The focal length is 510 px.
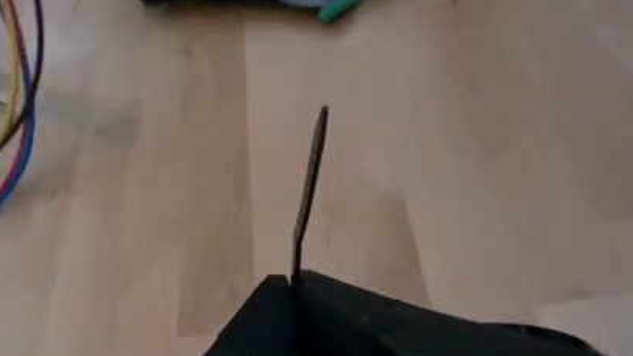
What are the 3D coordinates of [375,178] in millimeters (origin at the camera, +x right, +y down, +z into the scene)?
(32, 0, 290)

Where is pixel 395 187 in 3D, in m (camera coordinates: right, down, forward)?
(0.042, 0.006, 0.284)

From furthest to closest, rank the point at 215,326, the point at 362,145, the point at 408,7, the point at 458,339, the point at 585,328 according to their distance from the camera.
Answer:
the point at 408,7, the point at 362,145, the point at 215,326, the point at 585,328, the point at 458,339

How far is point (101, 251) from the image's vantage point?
11.70 inches

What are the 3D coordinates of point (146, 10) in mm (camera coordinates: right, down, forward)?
(-153, -151, 448)

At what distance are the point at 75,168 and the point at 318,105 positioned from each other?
0.178 m

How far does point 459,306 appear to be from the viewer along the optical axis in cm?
23.4

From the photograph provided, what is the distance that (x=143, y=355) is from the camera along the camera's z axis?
0.249 meters

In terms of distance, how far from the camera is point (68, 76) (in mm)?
416

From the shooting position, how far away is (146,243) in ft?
0.964

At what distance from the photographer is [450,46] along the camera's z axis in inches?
13.45

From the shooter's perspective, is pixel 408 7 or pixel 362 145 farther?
pixel 408 7

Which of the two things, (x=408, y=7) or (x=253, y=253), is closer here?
(x=253, y=253)

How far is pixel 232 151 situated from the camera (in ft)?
1.068

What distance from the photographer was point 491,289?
23.7 cm

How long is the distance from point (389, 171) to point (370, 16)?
140 mm

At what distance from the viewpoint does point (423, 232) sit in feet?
0.861

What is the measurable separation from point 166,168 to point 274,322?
26.8cm

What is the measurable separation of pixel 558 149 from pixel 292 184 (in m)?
0.140

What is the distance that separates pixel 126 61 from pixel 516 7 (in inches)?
11.43

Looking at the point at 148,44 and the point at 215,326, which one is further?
the point at 148,44

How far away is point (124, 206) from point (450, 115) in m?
0.207

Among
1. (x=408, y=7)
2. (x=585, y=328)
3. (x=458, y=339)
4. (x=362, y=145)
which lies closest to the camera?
(x=458, y=339)
